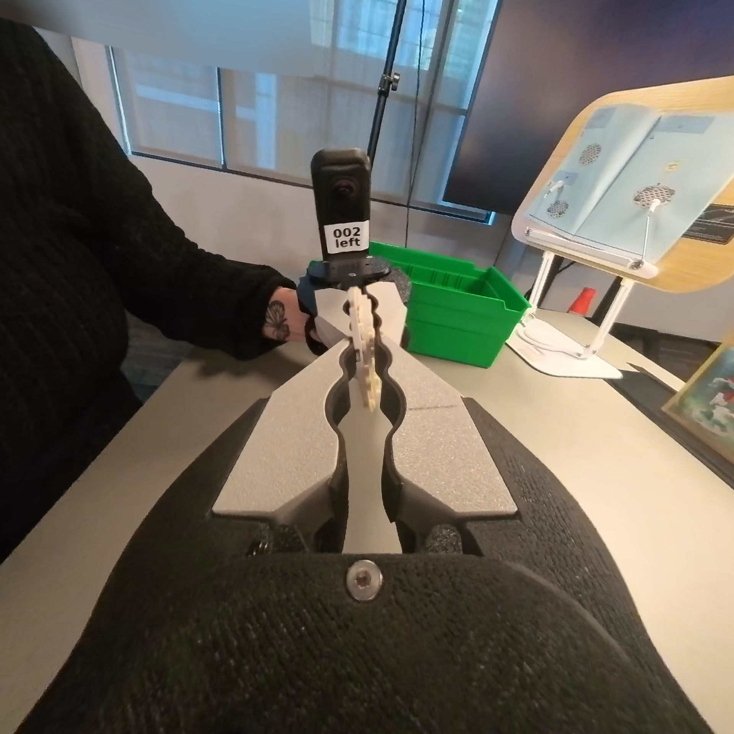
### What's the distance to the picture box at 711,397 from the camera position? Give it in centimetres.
37.2

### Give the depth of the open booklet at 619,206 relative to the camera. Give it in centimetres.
43.3

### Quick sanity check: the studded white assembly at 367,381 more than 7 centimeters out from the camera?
Yes.

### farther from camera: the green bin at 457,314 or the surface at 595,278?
surface at 595,278

